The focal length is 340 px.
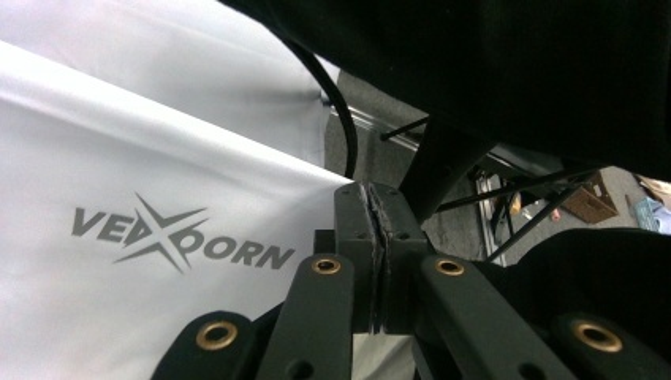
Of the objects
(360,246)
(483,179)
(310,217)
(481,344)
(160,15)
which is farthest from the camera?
(483,179)

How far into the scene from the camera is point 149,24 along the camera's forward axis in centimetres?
25.4

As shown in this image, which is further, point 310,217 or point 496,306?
point 310,217

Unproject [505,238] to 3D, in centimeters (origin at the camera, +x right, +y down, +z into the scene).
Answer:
(63.5, 17.9, 128.0)

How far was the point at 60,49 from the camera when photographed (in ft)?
0.694

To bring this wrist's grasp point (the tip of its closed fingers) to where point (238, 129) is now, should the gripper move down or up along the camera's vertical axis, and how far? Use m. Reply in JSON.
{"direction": "up", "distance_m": 0.049}

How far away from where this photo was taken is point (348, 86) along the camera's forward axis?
1471 mm

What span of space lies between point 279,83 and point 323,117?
46 mm

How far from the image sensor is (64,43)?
215mm

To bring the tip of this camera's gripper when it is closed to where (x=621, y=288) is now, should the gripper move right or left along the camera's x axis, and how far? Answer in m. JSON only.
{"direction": "right", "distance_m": 0.215}

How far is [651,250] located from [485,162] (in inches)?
23.76

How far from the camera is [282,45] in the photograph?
0.305 m

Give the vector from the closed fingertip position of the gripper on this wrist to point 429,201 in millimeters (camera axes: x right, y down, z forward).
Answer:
(125, 9, 378)

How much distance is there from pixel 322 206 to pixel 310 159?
102mm

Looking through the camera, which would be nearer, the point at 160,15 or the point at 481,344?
the point at 481,344

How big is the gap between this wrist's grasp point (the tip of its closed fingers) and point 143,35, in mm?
231

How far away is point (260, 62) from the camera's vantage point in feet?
0.921

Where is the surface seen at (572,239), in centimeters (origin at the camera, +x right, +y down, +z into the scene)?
(21.8, 4.6, 31.4)

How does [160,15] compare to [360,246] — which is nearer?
[360,246]

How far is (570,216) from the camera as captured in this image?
5.386ft

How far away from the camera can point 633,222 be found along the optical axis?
182.9 cm

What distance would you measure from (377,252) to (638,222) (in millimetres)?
2425

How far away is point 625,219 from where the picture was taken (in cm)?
180.5

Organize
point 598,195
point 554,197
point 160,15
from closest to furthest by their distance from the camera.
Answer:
point 160,15 → point 554,197 → point 598,195

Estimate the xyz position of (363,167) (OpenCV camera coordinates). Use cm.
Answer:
(10.0, -8.4, 124.9)

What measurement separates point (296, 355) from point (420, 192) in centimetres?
45.1

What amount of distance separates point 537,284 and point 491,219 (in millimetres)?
1113
